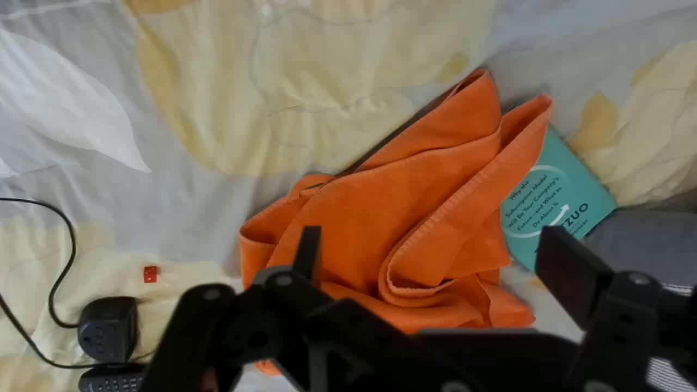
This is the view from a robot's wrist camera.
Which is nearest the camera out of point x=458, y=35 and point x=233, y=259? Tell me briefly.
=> It's point x=458, y=35.
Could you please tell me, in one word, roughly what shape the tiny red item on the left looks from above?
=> Square
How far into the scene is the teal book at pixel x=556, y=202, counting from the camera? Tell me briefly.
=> Estimated at 571 mm.
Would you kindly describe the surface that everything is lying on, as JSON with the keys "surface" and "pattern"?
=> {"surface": "fabric sheet or bedcover", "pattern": "large leaves and flowers"}
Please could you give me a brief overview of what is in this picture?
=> A crumpled orange cloth lies in the middle, partly covering a teal book, with grey fabric at the right edge. On the left there are a small red piece, a black device with a cable, and part of a black object with buttons. Dark gripper parts reach in from the bottom, above a patterned fabric surface.
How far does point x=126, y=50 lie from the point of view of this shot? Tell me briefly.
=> 419 mm or so.
